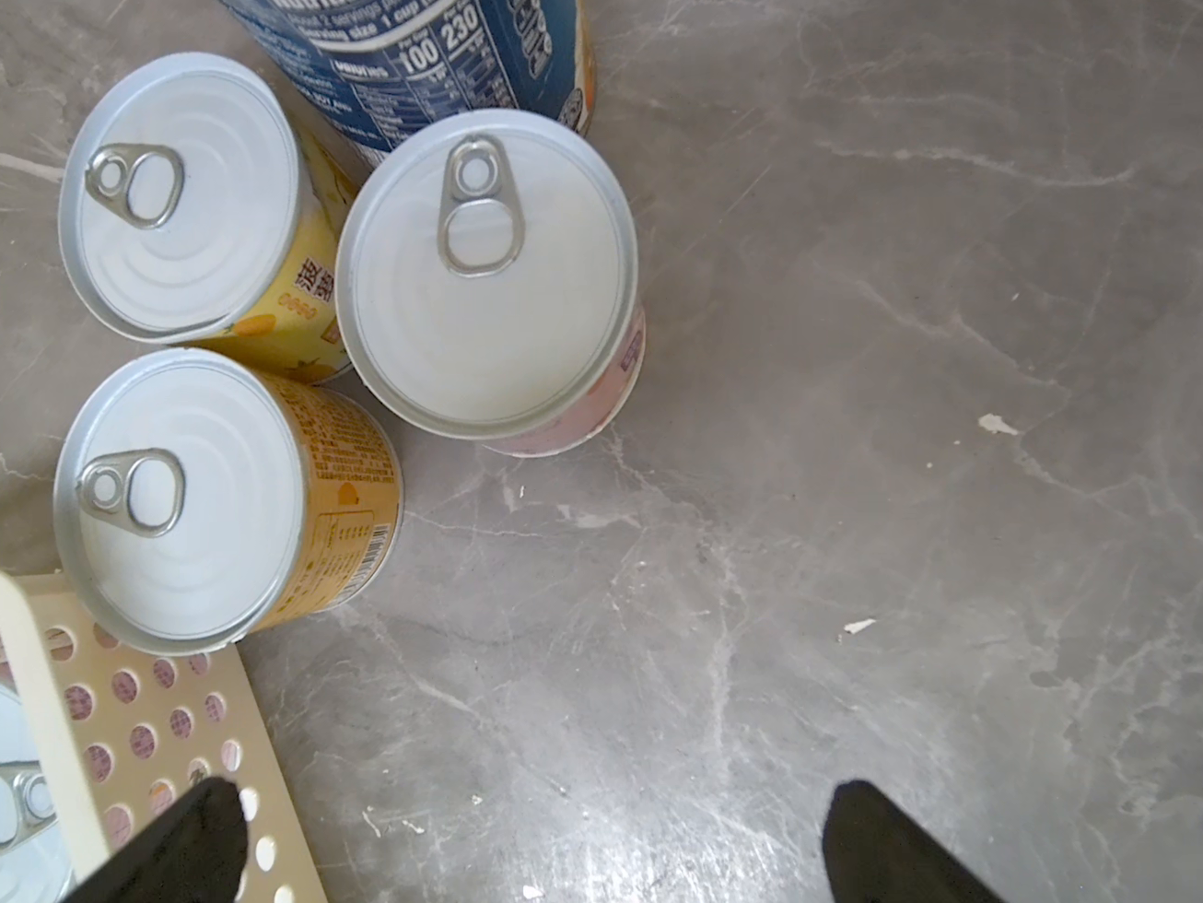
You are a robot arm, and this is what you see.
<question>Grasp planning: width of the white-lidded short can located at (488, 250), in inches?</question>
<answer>Probably around 3.0 in.</answer>
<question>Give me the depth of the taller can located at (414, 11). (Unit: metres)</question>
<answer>It's 0.125 m away.</answer>
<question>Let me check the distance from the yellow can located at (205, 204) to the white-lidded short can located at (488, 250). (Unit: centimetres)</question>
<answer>Somewhere around 8.2 cm.</answer>
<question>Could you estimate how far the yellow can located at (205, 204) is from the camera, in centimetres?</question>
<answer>It's 17.0 cm away.</answer>
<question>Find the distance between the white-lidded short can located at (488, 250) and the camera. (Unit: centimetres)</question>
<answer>Looks like 15.5 cm.</answer>
